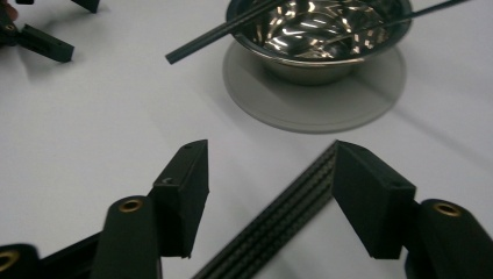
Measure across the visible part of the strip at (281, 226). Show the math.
Physical span ≈ 2.2 cm
Edges: (264, 209), (291, 237)
Apparent span = √((291 - 264)² + (237 - 209)²) = 39 px
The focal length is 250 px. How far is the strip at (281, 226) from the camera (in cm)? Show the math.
Distance from the camera = focal length · physical span / apparent span = 250 · 2.2 / 39 = 14.1 cm
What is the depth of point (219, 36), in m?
0.181
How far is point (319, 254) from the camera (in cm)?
14.4
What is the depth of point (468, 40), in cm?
23.1
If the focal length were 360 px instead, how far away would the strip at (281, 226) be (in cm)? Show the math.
Distance from the camera = focal length · physical span / apparent span = 360 · 2.2 / 39 = 20.3 cm
